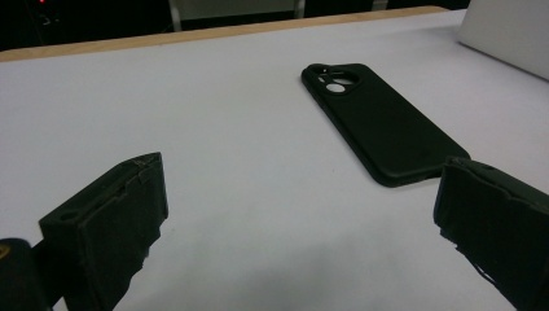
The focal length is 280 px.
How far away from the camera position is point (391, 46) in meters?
0.379

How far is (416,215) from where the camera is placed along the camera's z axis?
0.173m

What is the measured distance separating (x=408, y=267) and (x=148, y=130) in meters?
0.203

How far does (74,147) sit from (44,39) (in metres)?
1.261

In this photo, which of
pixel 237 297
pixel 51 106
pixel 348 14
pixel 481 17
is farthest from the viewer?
pixel 348 14

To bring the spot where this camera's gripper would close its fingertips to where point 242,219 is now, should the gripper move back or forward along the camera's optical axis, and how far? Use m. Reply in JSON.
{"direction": "forward", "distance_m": 0.052}

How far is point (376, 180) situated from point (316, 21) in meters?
0.406

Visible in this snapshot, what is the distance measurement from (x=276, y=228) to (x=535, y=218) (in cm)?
11.8

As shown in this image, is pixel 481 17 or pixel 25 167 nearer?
pixel 25 167

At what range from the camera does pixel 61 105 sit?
24.3 cm

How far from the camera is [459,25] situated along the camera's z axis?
18.04 inches

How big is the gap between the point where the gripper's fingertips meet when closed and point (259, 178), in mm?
79

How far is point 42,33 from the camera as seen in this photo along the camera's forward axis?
1097mm

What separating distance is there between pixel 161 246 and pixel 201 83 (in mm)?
178

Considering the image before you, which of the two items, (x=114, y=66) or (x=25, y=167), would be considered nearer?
(x=25, y=167)

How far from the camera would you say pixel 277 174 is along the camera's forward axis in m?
0.193

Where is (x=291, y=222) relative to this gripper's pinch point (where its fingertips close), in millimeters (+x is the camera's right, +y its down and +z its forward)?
(1, 31, 52)

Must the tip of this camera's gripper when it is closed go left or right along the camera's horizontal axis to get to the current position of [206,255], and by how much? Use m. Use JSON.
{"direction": "left", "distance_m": 0.045}

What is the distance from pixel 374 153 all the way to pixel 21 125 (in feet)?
0.897

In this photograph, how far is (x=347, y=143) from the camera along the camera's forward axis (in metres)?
0.220

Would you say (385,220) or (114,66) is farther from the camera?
(114,66)

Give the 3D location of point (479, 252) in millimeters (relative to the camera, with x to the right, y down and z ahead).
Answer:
(56, 26, 76)

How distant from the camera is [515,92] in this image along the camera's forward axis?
0.295 m

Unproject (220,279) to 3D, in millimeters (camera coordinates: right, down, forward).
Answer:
(-27, 61, 139)

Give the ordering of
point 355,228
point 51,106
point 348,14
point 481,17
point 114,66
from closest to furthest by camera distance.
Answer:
point 355,228, point 51,106, point 114,66, point 481,17, point 348,14

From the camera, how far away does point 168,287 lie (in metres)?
0.136

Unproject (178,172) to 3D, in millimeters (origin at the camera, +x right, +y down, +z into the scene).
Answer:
(-65, 12, 190)
